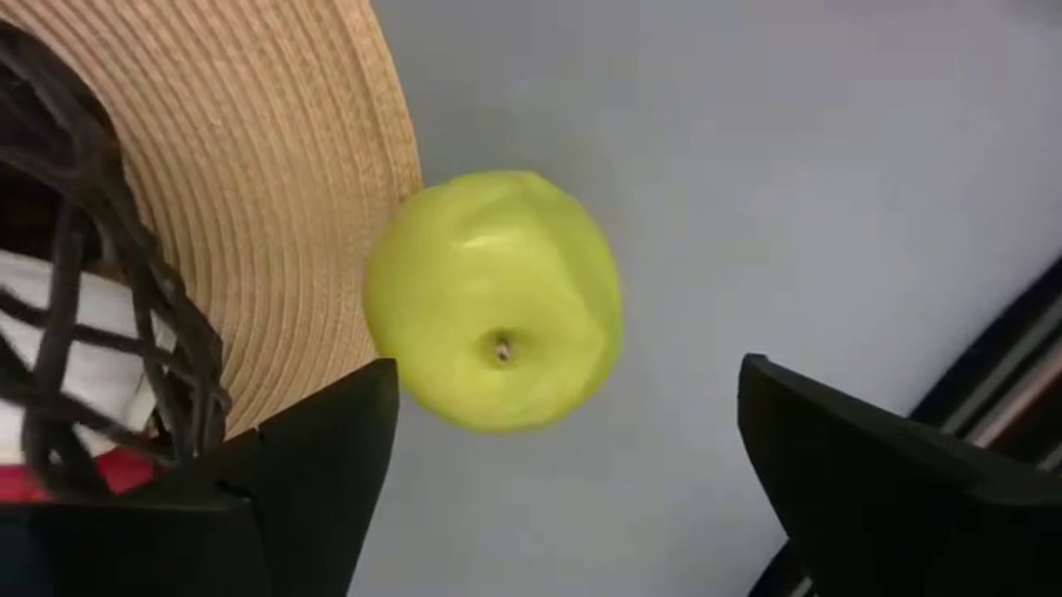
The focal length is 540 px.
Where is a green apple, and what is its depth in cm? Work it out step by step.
Location: (495, 299)
Edges: (448, 182), (543, 425)
Size in pixels = sqrt((543 - 448)**2 + (425 - 182)**2) = 261 px
True size ~ 7.0 cm
Depth = focal length * true size / size in pixels = 540 * 7.0 / 261 = 14.5 cm
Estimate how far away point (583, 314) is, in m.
0.14
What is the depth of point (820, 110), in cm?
16.8
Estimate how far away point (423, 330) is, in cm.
13.7
